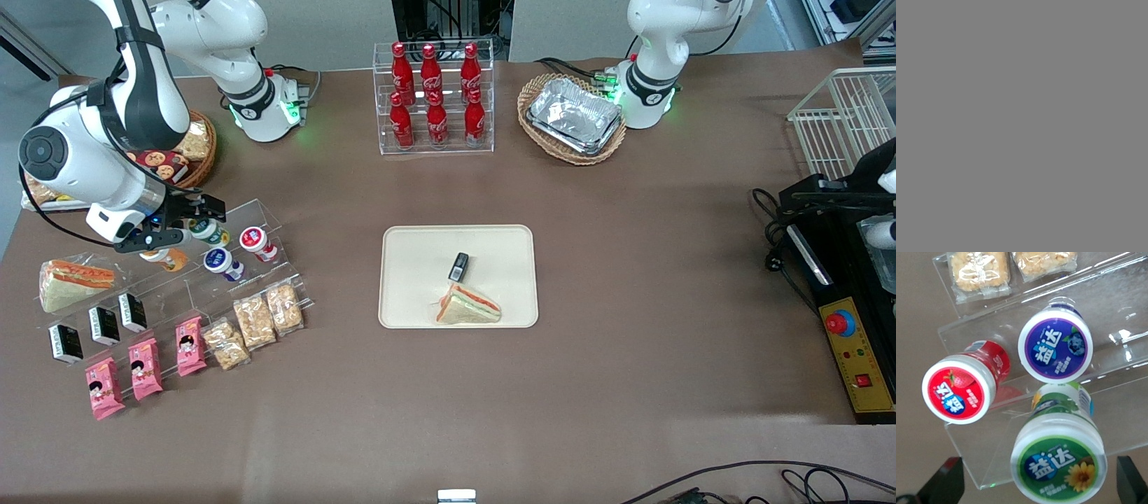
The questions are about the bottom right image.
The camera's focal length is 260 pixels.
- more distant of point (1067, 421) / the red-lidded bottle @ (956, 391): The red-lidded bottle @ (956, 391).
- proximity winner the green gum @ (1057, 461) vs the blue-lidded bottle @ (1056, 350): The green gum.
- depth reading for point (957, 400): 0.216 meters.
- lens-to-point (940, 400) distance: 0.218 meters.
